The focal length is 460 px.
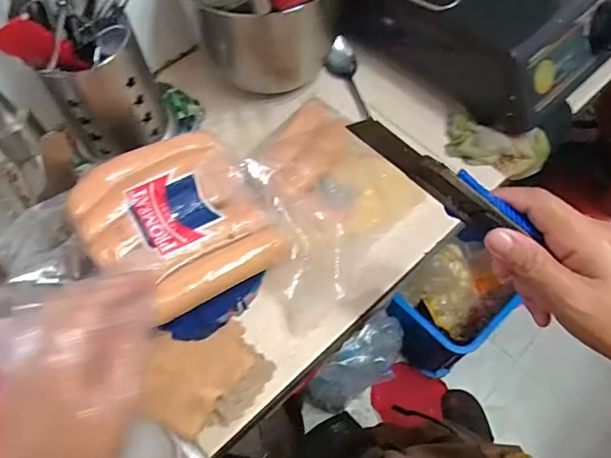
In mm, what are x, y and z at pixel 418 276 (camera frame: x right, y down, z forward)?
(280, 118, 1148)

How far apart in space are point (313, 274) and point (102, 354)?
0.221m

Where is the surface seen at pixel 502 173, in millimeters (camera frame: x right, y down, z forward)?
(214, -60, 503)

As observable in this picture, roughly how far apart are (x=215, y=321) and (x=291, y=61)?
291 mm

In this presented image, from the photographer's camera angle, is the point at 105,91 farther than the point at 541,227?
Yes

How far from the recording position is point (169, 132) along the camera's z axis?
1.694 feet

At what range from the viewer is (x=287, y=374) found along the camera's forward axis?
41.1cm

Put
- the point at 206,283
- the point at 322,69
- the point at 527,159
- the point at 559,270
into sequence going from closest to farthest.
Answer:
the point at 559,270
the point at 206,283
the point at 527,159
the point at 322,69

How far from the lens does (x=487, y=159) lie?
499mm

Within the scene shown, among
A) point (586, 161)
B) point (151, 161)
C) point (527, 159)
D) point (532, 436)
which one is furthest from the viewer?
point (532, 436)

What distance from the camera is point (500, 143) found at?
49.4cm

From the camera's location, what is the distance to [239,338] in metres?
0.425

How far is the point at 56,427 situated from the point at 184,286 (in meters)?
0.168

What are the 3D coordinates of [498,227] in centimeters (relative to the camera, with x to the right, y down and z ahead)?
(11.6, -0.1, 27.8)

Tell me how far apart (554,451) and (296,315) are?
4.258ft

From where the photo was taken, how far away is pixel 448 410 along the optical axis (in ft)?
3.910

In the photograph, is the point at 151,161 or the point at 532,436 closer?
the point at 151,161

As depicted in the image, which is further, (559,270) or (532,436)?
(532,436)

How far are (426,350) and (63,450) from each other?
109.4 cm

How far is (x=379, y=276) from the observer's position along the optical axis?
1.472 feet

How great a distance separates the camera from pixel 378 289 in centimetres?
44.7

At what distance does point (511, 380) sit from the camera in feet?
4.529

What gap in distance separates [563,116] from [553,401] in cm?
110.6
